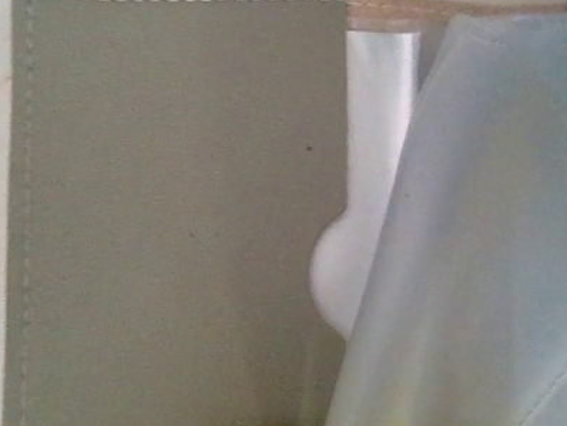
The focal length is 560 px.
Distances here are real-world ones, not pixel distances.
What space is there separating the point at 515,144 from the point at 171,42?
0.230 ft

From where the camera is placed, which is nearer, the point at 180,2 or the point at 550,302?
the point at 550,302

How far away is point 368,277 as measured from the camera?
0.102 m

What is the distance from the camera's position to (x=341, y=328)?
0.102 metres

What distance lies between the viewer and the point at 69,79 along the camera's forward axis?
0.396 feet

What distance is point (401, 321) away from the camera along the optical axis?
0.097 m

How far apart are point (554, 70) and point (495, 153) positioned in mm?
19

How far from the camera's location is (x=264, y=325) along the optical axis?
4.15 inches

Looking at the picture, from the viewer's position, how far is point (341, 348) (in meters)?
0.102

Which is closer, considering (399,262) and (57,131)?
(399,262)

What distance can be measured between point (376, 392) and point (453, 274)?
0.98 inches

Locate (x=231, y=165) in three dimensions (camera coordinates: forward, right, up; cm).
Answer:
(11.1, -1.0, 0.9)

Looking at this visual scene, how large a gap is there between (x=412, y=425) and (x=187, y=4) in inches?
3.66

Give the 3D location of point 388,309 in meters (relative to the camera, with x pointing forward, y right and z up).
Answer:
(0.098, 0.019, -0.017)

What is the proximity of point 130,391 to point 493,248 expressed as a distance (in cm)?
7.3

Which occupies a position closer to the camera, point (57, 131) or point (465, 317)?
point (465, 317)

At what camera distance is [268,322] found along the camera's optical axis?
10.5 centimetres

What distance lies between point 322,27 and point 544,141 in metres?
0.048

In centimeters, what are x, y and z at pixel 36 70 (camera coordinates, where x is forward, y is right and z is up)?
(12.3, -5.1, 2.9)

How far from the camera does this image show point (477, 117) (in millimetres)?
99

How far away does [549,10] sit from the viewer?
108 millimetres
